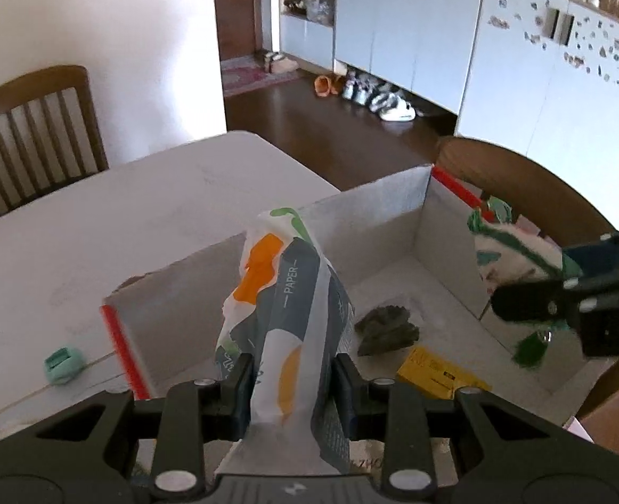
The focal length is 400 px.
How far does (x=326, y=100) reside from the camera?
7.843 ft

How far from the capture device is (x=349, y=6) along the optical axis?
2.091m

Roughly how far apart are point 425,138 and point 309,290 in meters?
2.162

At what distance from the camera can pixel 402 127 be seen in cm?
216.4

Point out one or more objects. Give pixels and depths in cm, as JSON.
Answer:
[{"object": "tissue pack", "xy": [293, 318], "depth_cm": 12.1}, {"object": "box", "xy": [367, 210], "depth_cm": 31.5}]

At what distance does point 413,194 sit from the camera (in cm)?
33.4

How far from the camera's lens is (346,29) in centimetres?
221.5

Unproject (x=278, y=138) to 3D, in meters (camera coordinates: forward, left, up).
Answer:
(2.029, 0.157, 0.590)

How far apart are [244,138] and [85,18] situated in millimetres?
756

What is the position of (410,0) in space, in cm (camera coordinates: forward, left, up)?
(175.1, -53.9, 131.8)

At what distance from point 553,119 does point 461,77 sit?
526 mm

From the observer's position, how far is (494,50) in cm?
153.7

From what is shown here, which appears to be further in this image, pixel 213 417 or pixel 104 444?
pixel 213 417

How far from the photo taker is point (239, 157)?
20.51 inches

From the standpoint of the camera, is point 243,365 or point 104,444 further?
point 243,365

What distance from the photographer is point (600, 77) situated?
117.9 centimetres

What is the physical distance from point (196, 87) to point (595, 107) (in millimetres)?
1562

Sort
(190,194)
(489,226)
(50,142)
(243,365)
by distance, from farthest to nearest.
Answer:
1. (50,142)
2. (190,194)
3. (489,226)
4. (243,365)
